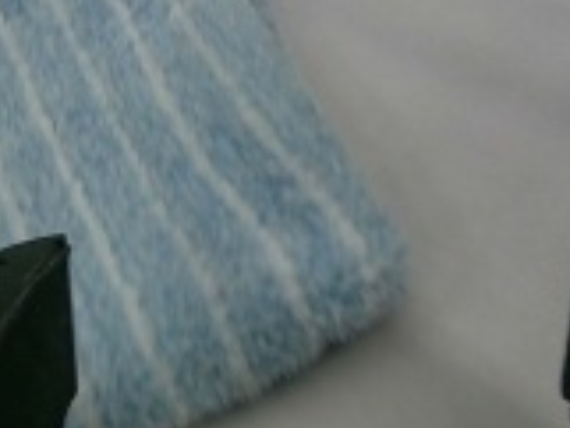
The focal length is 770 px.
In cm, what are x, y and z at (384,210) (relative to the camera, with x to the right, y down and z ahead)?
(2.1, -0.1, 16.4)

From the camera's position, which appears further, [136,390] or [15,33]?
[15,33]

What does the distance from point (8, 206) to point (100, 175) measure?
2.3 centimetres

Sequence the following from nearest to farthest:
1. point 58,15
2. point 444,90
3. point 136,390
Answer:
point 136,390 < point 444,90 < point 58,15

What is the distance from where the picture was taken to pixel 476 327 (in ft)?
0.475

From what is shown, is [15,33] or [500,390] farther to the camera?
[15,33]

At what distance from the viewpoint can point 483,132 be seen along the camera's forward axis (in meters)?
0.171

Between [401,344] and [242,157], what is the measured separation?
0.053 metres

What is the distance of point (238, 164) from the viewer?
0.166m

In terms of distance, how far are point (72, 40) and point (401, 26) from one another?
0.278 ft

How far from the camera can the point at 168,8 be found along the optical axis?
0.646 ft

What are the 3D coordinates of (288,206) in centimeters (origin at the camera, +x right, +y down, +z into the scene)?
(0.1, -0.1, 15.6)

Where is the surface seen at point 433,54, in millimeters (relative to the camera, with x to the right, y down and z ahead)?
(35, -38, 187)

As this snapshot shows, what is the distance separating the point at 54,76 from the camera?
19.5 centimetres

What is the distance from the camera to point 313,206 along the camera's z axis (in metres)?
0.155

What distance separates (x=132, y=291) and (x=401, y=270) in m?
0.053

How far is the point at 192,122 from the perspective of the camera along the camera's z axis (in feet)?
0.577

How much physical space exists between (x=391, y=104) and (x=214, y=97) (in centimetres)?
4.1

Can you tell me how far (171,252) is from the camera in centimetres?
15.5

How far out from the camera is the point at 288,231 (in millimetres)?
151

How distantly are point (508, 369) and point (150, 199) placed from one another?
80mm

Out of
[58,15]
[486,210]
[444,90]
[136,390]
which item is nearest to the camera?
[136,390]

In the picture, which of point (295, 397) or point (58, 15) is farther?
point (58, 15)
